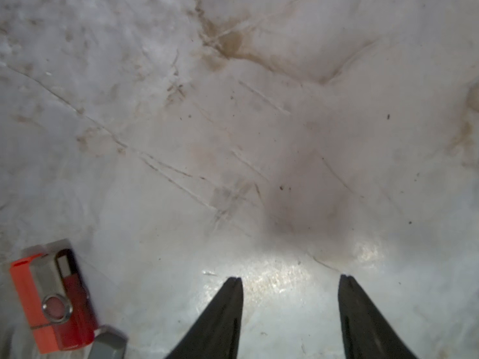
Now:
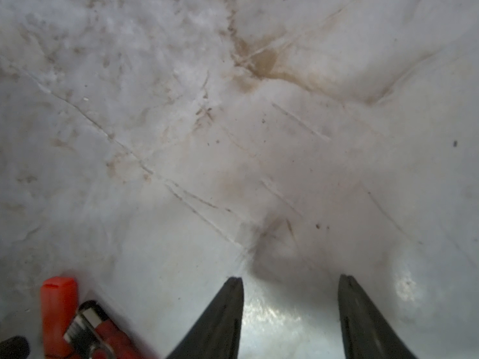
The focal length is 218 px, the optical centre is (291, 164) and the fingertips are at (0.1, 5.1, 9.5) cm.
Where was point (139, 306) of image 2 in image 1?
[121, 270]
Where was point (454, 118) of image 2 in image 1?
[388, 96]
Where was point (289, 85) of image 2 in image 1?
[254, 65]
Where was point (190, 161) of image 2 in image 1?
[164, 135]
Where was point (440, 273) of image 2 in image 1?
[376, 219]
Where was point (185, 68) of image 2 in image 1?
[154, 46]
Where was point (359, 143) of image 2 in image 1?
[314, 117]
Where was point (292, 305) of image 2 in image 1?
[260, 256]
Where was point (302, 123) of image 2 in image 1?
[266, 99]
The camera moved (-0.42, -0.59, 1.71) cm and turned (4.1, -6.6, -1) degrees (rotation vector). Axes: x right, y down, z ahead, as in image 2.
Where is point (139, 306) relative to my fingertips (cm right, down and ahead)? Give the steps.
In image 1: (121, 270)
Lens distortion: small
Corrected for the turn = (121, 270) rotated by (-4.1, 6.6, 1) degrees = (151, 278)
Parallax in y = 278 - 306 = -28 px
Pixels from centre = 278 - 164 = 114 px
Depth = (focal length × move down - pixels from centre × move ahead) / parallax = (218 × (-0.59) - 114 × 1.71) / (-28) = (-128.62 - 194.94) / (-28) = -323.56 / (-28) = 11.6 cm
Right of the camera ≈ -8.1 cm
Down from the camera ≈ 7.1 cm
Offset = (right, down, depth) - fingertips = (-8.1, 7.1, 11.6) - (0.1, 5.1, 9.5) = (-8.2, 2.0, 2.1) cm
Between the fingers? no
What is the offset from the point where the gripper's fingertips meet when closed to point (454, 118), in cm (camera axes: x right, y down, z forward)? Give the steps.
In image 1: (388, 96)
Lens distortion: small
Corrected for the turn = (388, 96) rotated by (-4.1, 6.6, 1) degrees = (419, 111)
Parallax in x = 419 - 454 = -35 px
Pixels from centre = 419 - 291 = 128 px
Depth = (focal length × move right - pixels from centre × move ahead) / parallax = (218 × (-0.42) - 128 × 1.71) / (-35) = (-91.56 - 218.88) / (-35) = -310.44 / (-35) = 8.9 cm
Right of the camera ≈ 6.7 cm
Down from the camera ≈ -1.7 cm
Offset = (right, down, depth) - fingertips = (6.7, -1.7, 8.9) - (0.1, 5.1, 9.5) = (6.6, -6.8, -0.6) cm
Between the fingers? no
